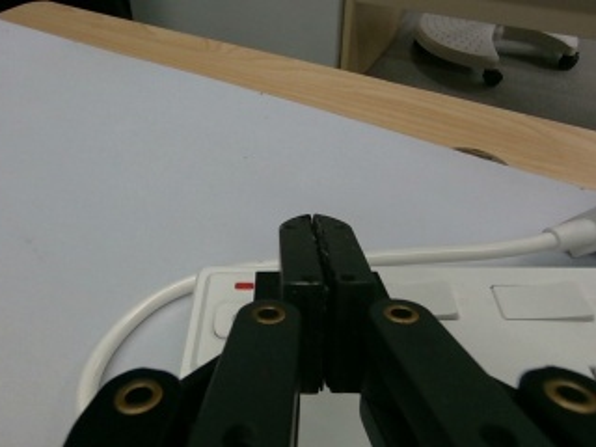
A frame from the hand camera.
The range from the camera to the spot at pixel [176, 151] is 24.0cm.
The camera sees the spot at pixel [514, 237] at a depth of 19.6cm.
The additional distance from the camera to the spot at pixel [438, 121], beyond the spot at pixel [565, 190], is 8.2cm.
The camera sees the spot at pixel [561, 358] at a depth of 12.8cm.
